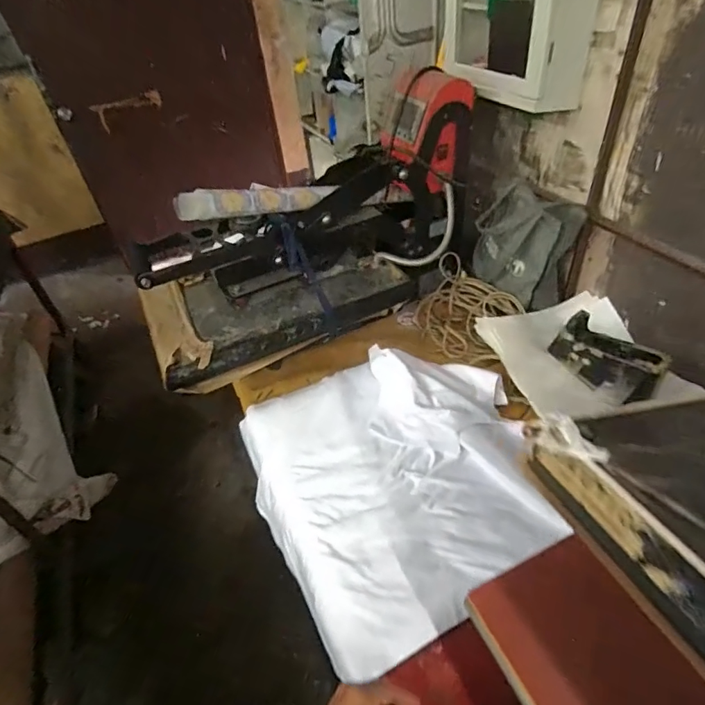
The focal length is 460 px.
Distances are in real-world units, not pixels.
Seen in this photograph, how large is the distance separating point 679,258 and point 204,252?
91.1 centimetres

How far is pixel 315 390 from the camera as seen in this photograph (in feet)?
3.107

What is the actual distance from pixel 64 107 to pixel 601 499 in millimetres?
2898

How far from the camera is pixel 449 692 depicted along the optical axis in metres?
0.567

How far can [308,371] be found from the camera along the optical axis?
1.034 metres

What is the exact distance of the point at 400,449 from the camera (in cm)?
83.3

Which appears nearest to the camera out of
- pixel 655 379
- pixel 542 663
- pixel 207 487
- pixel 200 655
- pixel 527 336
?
pixel 542 663

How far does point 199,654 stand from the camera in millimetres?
1495

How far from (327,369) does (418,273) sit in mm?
346

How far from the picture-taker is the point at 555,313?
40.89 inches

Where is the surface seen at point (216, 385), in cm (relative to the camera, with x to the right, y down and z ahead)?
(-25.8, 6.2, 87.1)

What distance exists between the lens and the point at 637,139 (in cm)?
83.5

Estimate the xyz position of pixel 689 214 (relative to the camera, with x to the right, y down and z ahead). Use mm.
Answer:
(594, -243, 811)

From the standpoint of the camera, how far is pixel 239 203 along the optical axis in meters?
0.863

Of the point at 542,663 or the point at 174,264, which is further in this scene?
the point at 174,264

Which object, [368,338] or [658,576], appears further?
[368,338]

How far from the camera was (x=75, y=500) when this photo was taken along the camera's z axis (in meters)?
1.285

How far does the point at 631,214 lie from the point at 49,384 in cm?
192.8

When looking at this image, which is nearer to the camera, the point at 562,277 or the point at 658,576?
the point at 658,576

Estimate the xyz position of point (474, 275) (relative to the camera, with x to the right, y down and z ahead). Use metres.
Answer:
(0.303, -0.192, 1.144)

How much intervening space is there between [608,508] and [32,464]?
157.7cm

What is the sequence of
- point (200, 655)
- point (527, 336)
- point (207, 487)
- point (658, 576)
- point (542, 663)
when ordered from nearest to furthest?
point (658, 576) < point (542, 663) < point (527, 336) < point (200, 655) < point (207, 487)

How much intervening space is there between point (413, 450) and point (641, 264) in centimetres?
60.2
